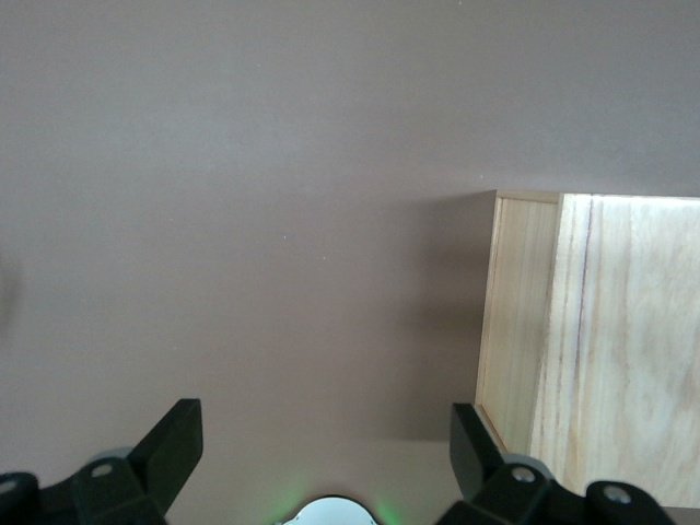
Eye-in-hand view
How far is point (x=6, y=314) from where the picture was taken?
66.8cm

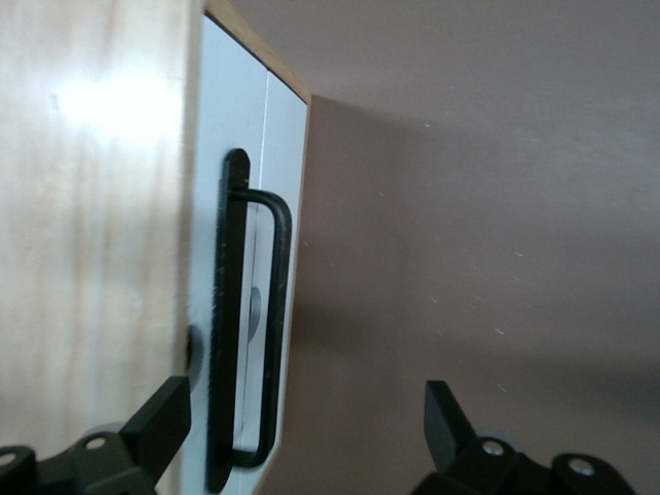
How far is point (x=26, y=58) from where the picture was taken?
17.1cm

